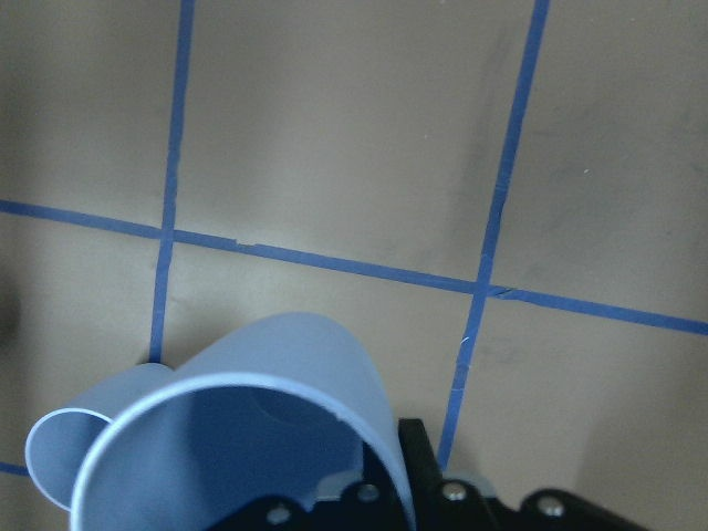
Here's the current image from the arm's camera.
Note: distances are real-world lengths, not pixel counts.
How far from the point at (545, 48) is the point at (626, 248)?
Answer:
15.4 centimetres
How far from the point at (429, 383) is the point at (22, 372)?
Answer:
34.4 centimetres
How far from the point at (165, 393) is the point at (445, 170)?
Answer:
28.9 centimetres
